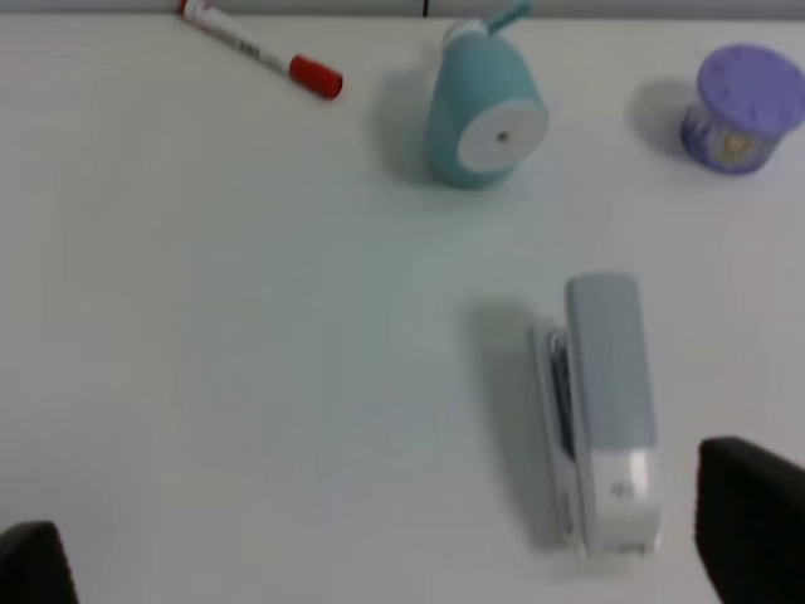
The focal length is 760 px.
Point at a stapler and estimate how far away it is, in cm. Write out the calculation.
Pixel: (591, 364)
Edges: (580, 277), (615, 552)
Size in the image = sqrt((615 - 580)^2 + (552 - 277)^2) = 277 px
Real size: about 13.5 cm
Distance = focal length * real size / size in the image = 760 * 13.5 / 277 = 37.0 cm
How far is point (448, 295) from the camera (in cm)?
46.9
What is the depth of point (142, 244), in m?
0.48
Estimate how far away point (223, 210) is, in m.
0.49
